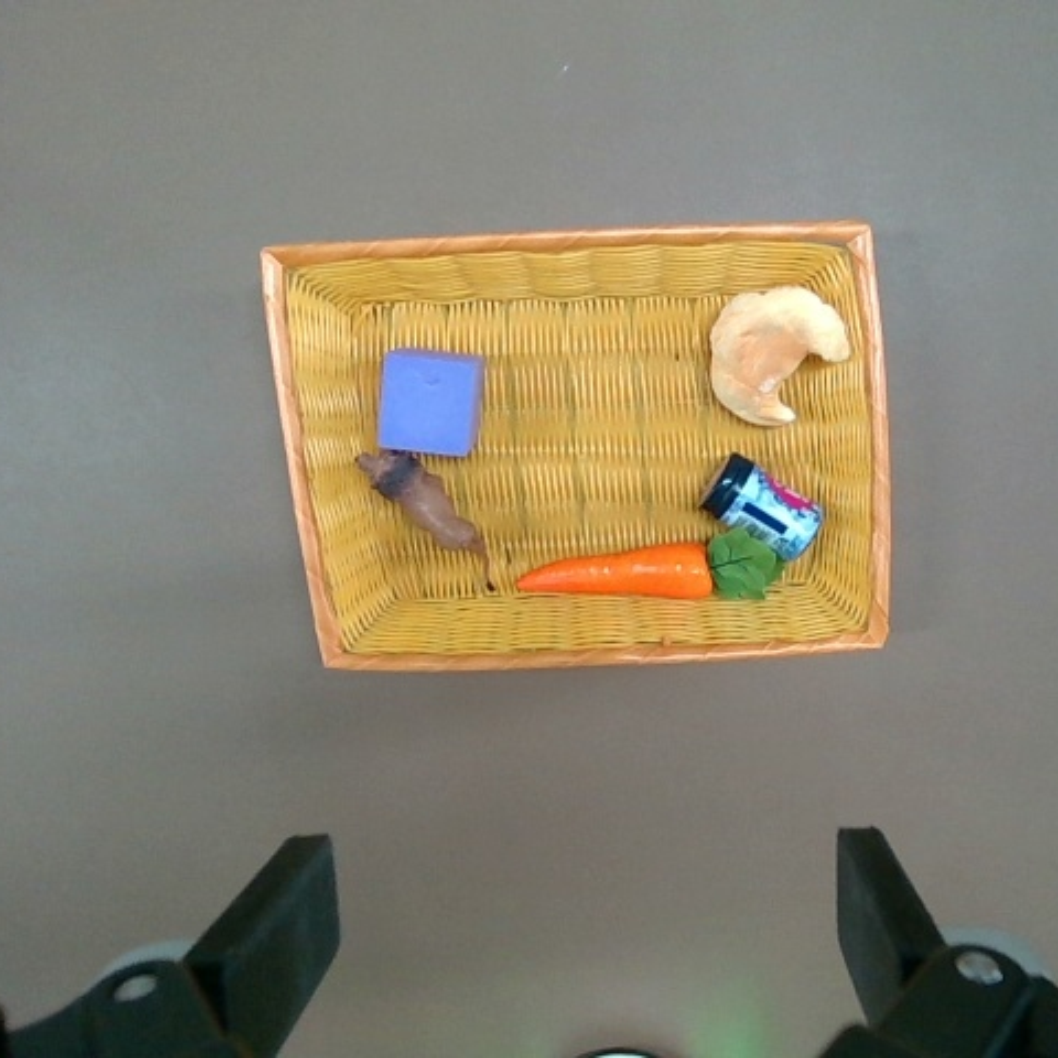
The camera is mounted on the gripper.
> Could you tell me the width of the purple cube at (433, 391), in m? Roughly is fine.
0.06 meters
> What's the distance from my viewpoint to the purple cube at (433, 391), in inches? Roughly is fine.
21 inches
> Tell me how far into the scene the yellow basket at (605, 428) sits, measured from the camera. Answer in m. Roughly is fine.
0.58 meters
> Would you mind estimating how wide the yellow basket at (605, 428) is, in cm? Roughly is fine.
37 centimeters
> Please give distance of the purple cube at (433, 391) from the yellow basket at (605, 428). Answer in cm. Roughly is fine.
12 centimeters
